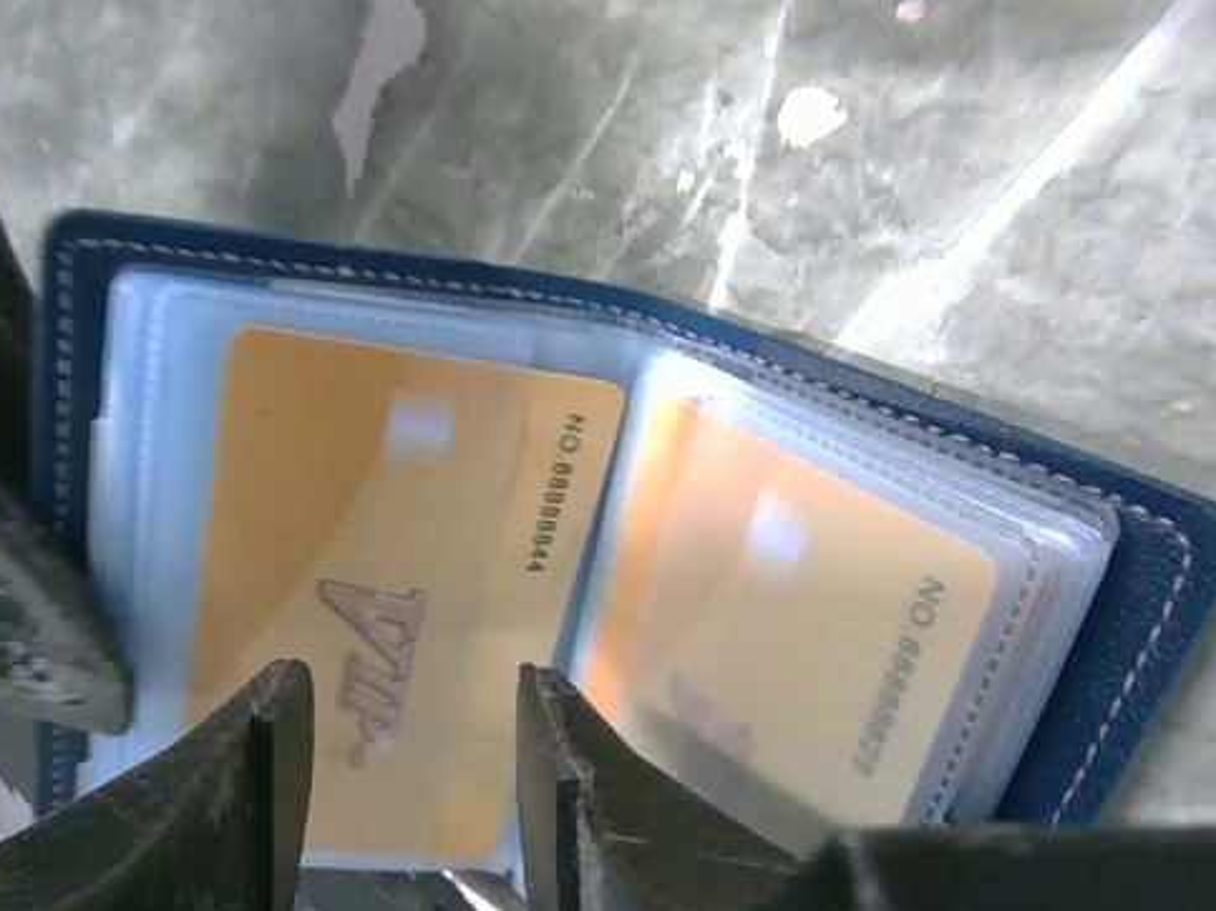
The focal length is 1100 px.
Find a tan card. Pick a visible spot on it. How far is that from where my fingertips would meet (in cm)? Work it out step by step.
Where the fingertips would meet: at (413, 693), depth: about 14.9 cm
Tan card: at (409, 466), depth: about 14.7 cm
Ahead = object depth - fingertip depth = 14.7 - 14.9 = -0.2 cm
Right of the fingertips: about -0.1 cm
Down from the fingertips: about -3.1 cm
Distance = sqrt(ahead^2 + right^2 + down^2) = sqrt((-0.2)^2 + (-0.1)^2 + (-3.1)^2) = 3.1 cm
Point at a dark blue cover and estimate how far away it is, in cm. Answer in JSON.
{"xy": [1179, 542], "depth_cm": 10.9}
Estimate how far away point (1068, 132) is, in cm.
11.2
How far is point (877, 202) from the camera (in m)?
0.13
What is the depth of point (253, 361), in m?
0.14
